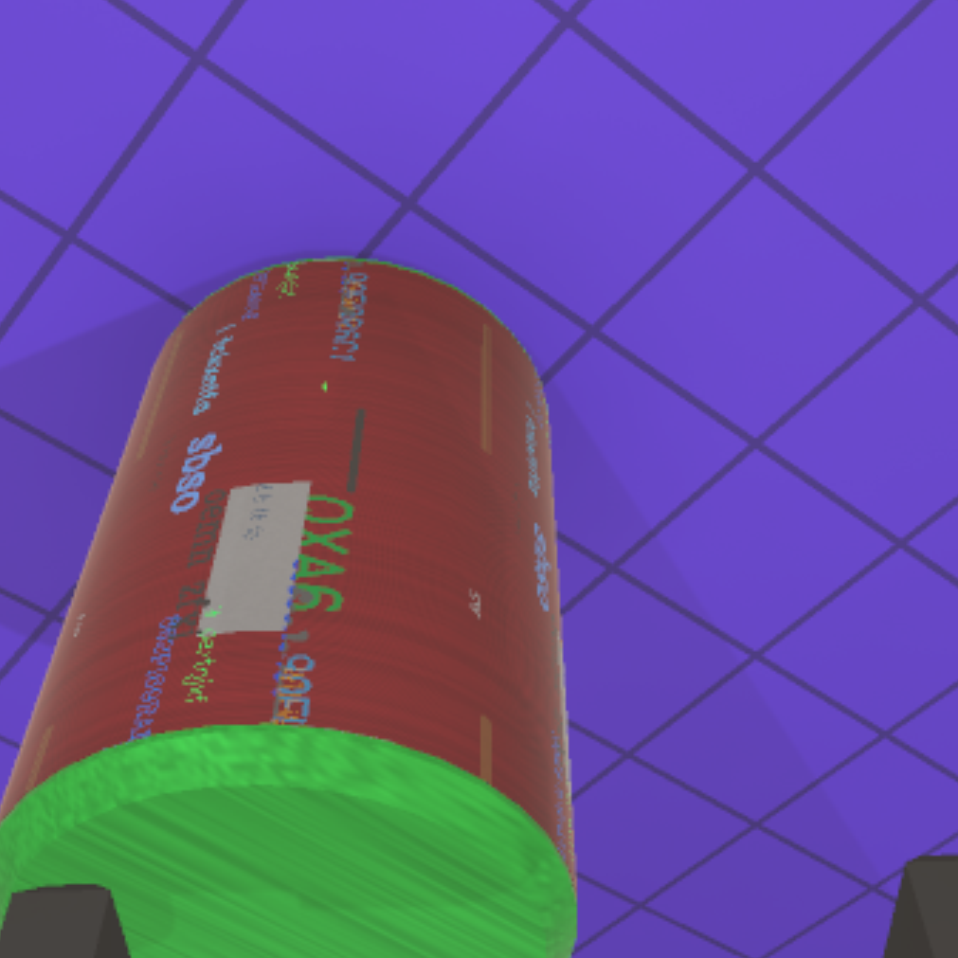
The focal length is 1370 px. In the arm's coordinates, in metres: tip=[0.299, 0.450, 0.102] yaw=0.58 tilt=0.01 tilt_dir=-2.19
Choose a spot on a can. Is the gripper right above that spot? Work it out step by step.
Can: pixel (316, 677)
Going straight down, the gripper lands at: (499, 164)
Offset right in the image ≈ -0.022 m
Offset up in the image ≈ -0.015 m
Image right, in the arm's axes = (cos(yaw), sin(yaw)) = (cos(0.58), sin(0.58)) = (0.836, 0.548)
Image up, in the arm's axes = (-sin(yaw), cos(yaw)) = (-0.548, 0.836)
Move = offset right × image right + offset up × image up = -0.022 × (0.836, 0.548) + (-0.015) × (-0.548, 0.836) = (-0.010, -0.025) m
Target = tip + move = (0.299, 0.450) + (-0.010, -0.025) = (0.289, 0.425) m
Distance to move = √((-0.010)² + (-0.025)²) = 0.027 m
Lined up (within 0.02 m)? 0.027 ≥ 0.02, so no
